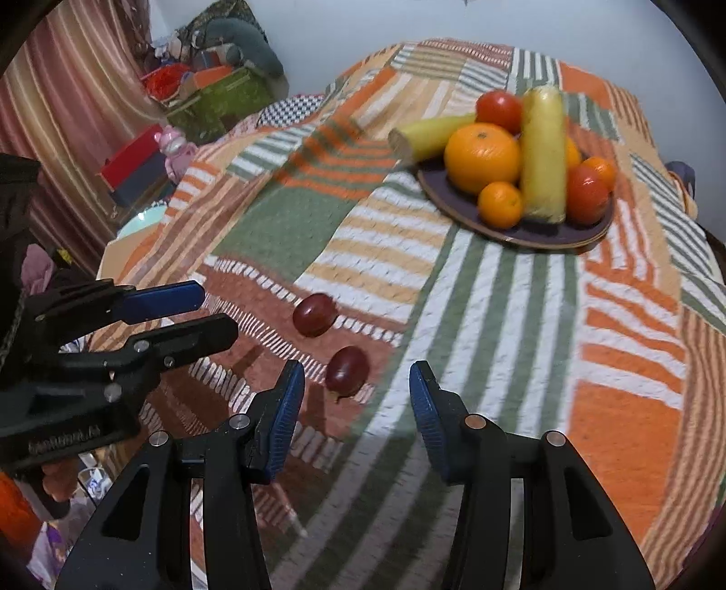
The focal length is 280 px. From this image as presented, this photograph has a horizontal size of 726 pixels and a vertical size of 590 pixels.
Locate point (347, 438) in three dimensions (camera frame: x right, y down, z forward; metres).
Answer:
(-0.003, 0.065, 0.123)

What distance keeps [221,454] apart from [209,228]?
0.24 meters

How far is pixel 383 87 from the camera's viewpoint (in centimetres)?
31.7

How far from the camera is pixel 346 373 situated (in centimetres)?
13.5

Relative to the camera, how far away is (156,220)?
521 millimetres

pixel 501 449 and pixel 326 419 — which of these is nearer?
pixel 501 449

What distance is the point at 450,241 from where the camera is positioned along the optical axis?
7.33 inches

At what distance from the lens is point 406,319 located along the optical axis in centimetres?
16.0

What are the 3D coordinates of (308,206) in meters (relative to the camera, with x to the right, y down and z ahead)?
(-0.042, -0.085, 0.240)

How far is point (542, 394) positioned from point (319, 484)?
0.12 m

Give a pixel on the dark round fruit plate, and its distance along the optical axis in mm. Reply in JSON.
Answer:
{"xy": [544, 235], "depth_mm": 170}

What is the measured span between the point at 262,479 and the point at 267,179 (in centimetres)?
26.5

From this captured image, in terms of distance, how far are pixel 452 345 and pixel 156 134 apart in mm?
1045

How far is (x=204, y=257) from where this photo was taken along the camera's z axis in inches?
9.16

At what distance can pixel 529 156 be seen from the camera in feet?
0.50

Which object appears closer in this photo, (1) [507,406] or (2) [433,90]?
(1) [507,406]

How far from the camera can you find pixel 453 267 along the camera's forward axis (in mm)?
172

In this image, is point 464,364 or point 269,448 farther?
point 464,364
